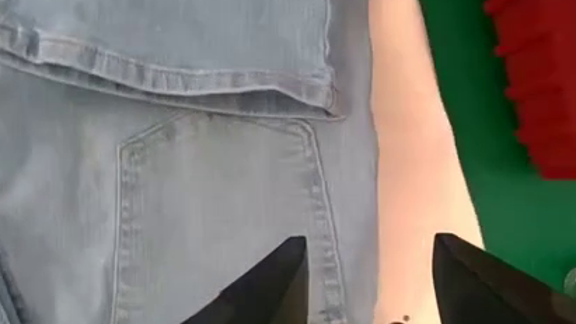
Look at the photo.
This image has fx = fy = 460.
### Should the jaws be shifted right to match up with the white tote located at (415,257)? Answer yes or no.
Yes

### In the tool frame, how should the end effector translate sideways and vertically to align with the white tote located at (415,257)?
Right 2.3 in, then down 4.3 in

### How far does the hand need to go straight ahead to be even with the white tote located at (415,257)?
7.9 in

